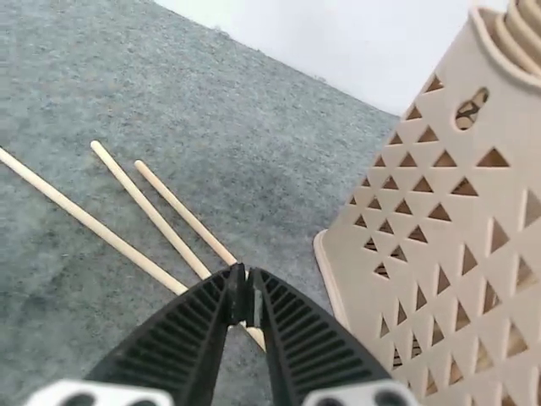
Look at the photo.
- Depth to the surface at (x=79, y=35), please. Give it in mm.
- ~326 mm.
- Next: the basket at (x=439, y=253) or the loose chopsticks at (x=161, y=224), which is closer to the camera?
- The basket.
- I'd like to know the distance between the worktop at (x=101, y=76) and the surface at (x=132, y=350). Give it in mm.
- ~273 mm.
